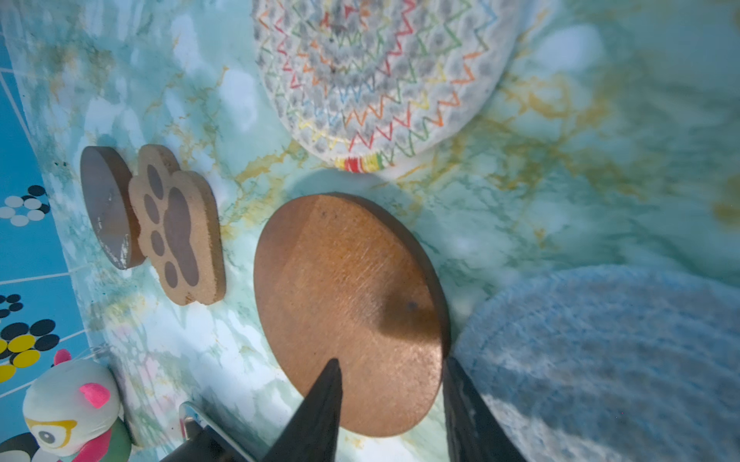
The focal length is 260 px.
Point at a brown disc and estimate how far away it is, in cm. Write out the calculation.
Position in the image: (348, 291)
Endpoints: (307, 196), (401, 432)
Span in the image = sqrt((401 - 307)**2 + (432 - 196)**2) = 254 px
Physical span ~ 10.2 cm
Depth = focal length * physical span / span in the image = 260 * 10.2 / 254 = 10.4 cm
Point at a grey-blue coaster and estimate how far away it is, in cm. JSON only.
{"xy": [597, 355], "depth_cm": 7.7}
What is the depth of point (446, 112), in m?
0.082
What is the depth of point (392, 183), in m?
0.102
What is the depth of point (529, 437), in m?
0.088
